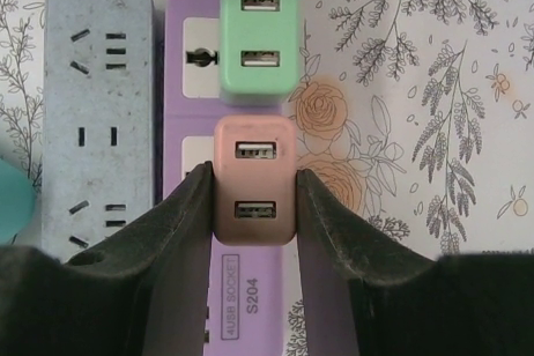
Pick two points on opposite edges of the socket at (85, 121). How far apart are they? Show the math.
True span ≈ 4.5 cm
Opposite edges: (44, 121), (156, 122)
Apparent span = sqrt((156 - 44)^2 + (122 - 121)^2) = 112 px
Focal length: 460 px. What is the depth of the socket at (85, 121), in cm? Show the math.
Depth = focal length * true span / apparent span = 460 * 4.5 / 112 = 18.5 cm
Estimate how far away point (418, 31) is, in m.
0.233
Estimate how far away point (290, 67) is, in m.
0.145
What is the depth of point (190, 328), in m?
0.088
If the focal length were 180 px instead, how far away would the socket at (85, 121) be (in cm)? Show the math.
Depth = focal length * true span / apparent span = 180 * 4.5 / 112 = 7.2 cm
